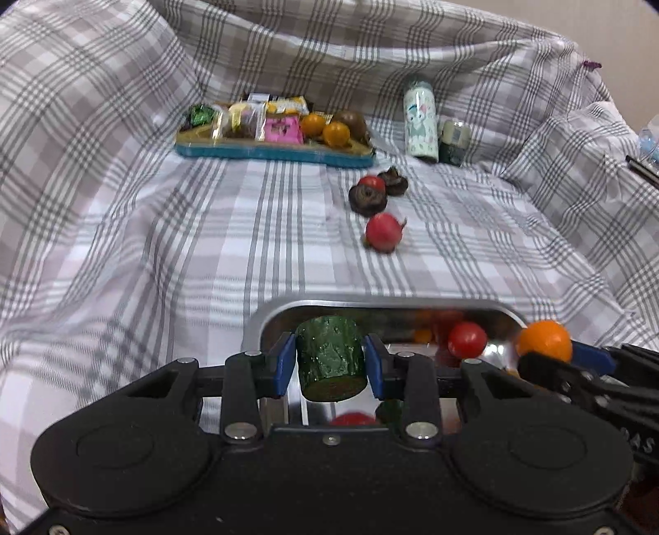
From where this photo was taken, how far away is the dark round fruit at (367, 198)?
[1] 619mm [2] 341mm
[2]
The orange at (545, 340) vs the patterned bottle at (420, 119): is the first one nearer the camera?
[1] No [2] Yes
[2]
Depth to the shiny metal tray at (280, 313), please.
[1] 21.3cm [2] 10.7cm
[1]
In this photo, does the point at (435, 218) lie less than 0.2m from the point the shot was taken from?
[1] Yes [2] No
[2]
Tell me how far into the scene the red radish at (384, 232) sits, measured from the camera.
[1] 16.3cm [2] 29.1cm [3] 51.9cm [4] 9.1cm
[2]
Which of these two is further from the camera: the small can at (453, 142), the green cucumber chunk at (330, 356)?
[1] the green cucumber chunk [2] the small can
[2]
